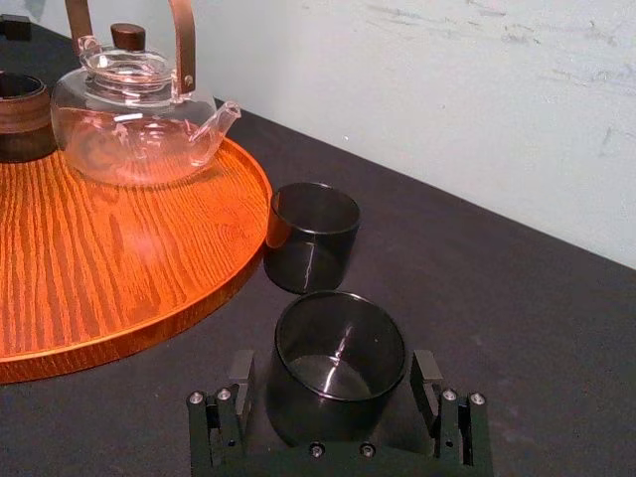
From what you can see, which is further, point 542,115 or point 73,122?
point 542,115

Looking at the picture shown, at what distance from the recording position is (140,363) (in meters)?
0.225

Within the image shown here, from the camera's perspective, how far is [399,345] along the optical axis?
199 mm

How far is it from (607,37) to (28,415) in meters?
0.487

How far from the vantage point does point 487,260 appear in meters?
0.358

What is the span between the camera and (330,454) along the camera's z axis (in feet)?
0.401

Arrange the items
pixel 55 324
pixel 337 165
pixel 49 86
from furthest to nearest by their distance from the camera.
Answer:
pixel 49 86
pixel 337 165
pixel 55 324

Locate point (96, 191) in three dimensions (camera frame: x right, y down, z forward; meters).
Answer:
(-0.196, -0.047, 0.341)

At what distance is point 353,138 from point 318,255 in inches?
10.58

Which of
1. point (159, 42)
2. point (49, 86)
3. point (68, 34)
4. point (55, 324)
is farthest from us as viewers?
point (68, 34)

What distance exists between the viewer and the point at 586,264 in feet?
1.248

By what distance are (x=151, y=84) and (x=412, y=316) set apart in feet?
0.917

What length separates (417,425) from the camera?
22.2 centimetres

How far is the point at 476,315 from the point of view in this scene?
0.985 ft

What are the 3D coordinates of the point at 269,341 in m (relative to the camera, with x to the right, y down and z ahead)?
(-0.032, 0.062, 0.252)

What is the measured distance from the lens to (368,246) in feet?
1.137

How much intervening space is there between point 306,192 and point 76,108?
0.201m

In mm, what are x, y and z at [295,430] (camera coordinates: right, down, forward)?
(-12, 92, 192)

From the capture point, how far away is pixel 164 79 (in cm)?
32.6

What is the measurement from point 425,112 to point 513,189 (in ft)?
0.415

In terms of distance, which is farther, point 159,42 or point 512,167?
point 159,42

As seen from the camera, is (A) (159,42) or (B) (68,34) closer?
(A) (159,42)

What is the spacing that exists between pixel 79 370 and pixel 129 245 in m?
0.105
